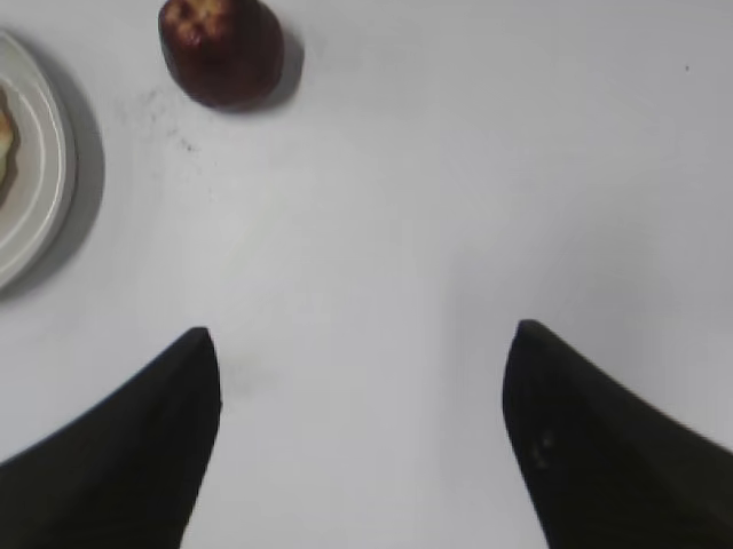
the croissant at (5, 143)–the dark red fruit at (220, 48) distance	165 millimetres
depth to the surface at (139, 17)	375 millimetres
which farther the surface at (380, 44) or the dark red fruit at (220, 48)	the surface at (380, 44)
